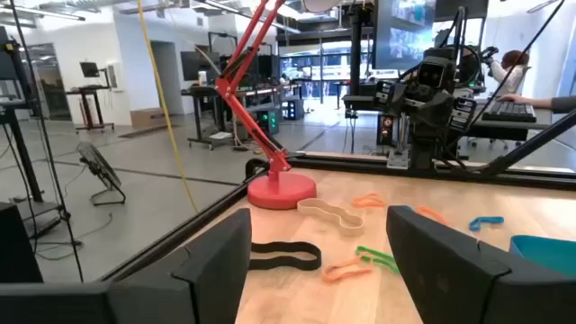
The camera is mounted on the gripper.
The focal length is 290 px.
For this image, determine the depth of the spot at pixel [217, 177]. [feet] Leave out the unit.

10

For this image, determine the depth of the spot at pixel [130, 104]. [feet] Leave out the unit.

18

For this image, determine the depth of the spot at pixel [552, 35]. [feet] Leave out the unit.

13

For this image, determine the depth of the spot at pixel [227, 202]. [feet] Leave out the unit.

2

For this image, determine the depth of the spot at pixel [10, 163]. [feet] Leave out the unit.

11

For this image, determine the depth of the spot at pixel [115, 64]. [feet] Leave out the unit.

17

